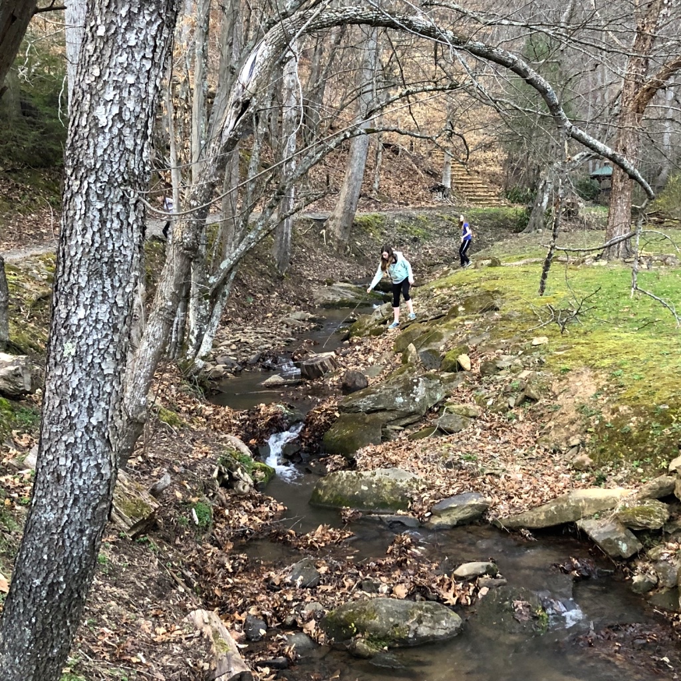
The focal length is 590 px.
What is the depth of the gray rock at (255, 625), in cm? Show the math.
Endpoints: (254, 615), (254, 641)
Actual span ≈ 22.1 cm
Span in the image = 641 − 615 = 26 px
Depth = focal length × actual span ÷ span in the image = 590 × 22.1 ÷ 26 = 501.5 cm
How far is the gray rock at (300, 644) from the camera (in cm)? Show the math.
Endpoints: (288, 633), (308, 655)
Actual span ≈ 24.8 cm
Span in the image = √((308 − 288)² + (655 − 633)²) = 30 px
Depth = focal length × actual span ÷ span in the image = 590 × 24.8 ÷ 30 = 487.7 cm
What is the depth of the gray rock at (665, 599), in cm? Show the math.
Endpoints: (648, 599), (679, 599)
Actual span ≈ 27.1 cm
Span in the image = 679 − 648 = 31 px
Depth = focal length × actual span ÷ span in the image = 590 × 27.1 ÷ 31 = 515.8 cm
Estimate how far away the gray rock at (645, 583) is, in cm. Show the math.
Endpoints: (631, 583), (657, 583)
Actual span ≈ 23.7 cm
Span in the image = 657 − 631 = 26 px
Depth = focal length × actual span ÷ span in the image = 590 × 23.7 ÷ 26 = 537.8 cm
